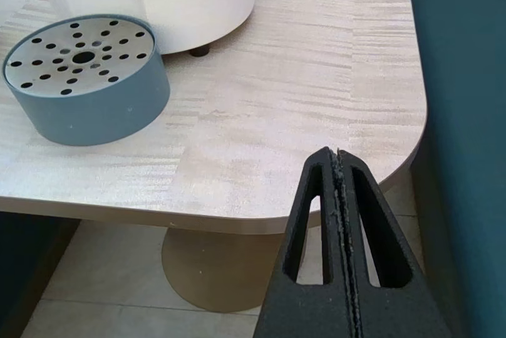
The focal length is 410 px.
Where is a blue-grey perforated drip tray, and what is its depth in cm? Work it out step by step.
Position in the image: (84, 74)
Edge pixels: (20, 102), (160, 57)
Size in pixels = sqrt((160 - 20)^2 + (102 - 57)^2) = 147 px
Physical size ≈ 11.1 cm
Distance from the camera = focal length * physical size / size in pixels = 410 * 11.1 / 147 = 31.0 cm
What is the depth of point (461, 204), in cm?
68.6
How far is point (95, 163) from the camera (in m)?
0.322
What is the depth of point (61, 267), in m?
1.087
